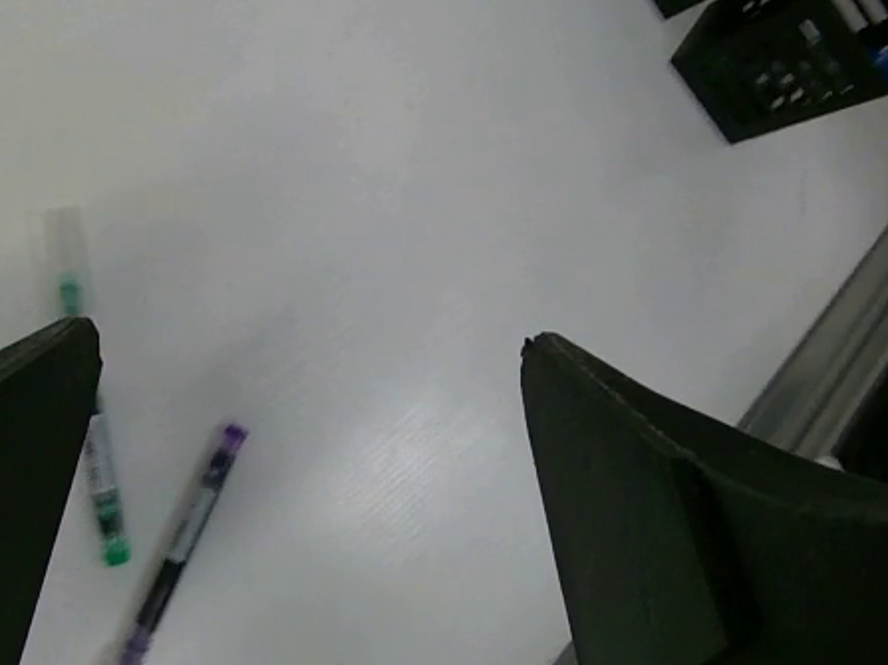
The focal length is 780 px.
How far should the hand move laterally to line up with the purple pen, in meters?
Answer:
left by 0.04
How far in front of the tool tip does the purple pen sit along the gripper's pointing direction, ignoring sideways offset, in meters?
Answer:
0.07
